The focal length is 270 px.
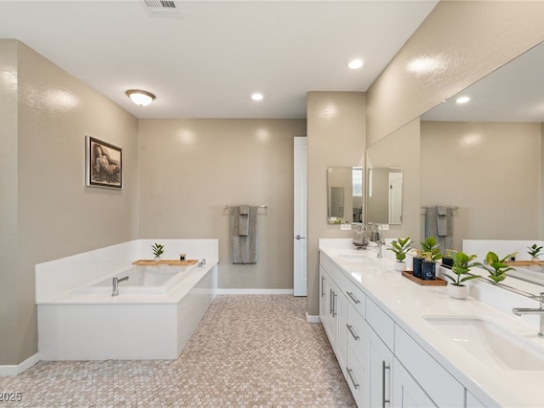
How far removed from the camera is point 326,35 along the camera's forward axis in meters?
2.06

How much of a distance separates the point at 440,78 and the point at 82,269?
3.65 meters

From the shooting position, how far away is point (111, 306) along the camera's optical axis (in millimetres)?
2364

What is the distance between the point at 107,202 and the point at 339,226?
2858 mm

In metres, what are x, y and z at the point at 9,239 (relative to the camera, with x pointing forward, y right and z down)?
(2.14, -2.07, 0.28)

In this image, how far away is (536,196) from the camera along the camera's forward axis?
3.75 ft

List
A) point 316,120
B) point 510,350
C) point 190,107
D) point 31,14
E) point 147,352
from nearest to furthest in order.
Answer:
point 510,350
point 31,14
point 147,352
point 316,120
point 190,107

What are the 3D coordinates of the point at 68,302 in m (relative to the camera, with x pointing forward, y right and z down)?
(2.35, -1.77, 0.85)

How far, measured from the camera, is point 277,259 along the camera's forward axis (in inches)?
162

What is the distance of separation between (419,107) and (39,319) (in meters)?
3.56

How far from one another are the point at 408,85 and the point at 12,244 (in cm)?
338

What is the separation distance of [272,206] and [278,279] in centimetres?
111

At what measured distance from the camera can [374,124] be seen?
9.27ft

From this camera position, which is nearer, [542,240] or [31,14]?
[542,240]

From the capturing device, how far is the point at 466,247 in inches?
58.9

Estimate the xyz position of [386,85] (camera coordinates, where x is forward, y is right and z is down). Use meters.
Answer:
(2.53, 1.08, -1.11)

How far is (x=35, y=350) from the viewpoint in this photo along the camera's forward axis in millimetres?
2329

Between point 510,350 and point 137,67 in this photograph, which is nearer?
point 510,350

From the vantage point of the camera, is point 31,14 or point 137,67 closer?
point 31,14

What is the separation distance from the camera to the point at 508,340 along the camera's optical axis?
40.2 inches

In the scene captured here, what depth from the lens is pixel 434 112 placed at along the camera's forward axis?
1.78 meters

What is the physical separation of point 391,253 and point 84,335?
2.82 metres

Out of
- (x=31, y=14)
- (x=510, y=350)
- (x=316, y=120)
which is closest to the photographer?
(x=510, y=350)
